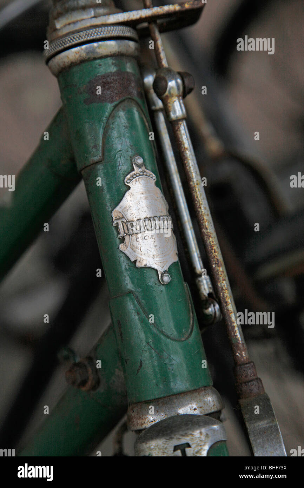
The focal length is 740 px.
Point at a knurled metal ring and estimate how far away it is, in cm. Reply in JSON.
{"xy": [88, 37], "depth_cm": 32.7}
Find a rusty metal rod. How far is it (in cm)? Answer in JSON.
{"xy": [210, 243], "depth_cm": 34.5}
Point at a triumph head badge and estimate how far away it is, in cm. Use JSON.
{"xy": [146, 222], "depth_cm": 32.5}
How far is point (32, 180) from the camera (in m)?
0.379
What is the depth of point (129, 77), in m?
0.336
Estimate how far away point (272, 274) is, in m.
0.442
